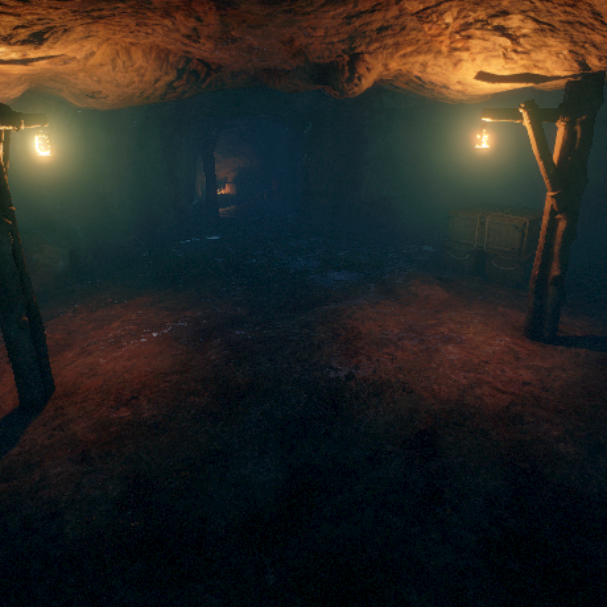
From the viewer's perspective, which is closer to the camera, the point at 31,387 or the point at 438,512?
the point at 438,512

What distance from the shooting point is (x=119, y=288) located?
36.3 ft

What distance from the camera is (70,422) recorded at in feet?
20.2

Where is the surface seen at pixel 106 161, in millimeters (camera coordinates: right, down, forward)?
(-6154, -4438, 12796)

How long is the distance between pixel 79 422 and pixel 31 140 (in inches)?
306

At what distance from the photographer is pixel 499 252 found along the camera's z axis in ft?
35.6

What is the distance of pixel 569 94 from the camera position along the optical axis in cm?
654

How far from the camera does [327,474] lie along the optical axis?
524 centimetres

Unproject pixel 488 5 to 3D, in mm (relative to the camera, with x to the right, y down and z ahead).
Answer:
(2182, -3503, 4685)

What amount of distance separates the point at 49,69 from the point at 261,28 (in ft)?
13.7

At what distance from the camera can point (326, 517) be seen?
469 cm

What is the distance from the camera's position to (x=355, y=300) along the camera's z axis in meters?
10.1

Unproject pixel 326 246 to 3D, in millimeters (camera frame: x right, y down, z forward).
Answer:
(808, -2050, 14730)

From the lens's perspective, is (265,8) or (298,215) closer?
(265,8)

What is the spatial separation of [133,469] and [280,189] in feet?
65.0

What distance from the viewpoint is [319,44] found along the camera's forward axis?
6.35m

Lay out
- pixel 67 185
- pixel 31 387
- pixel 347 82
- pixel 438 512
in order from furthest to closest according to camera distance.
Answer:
pixel 67 185 → pixel 347 82 → pixel 31 387 → pixel 438 512

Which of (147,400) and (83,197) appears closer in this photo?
(147,400)

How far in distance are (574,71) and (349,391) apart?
579 cm

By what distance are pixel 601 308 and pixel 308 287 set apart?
6.68 m

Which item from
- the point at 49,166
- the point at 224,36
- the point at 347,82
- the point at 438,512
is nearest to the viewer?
the point at 438,512

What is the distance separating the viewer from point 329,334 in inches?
326

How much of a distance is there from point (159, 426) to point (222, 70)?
6.87 m
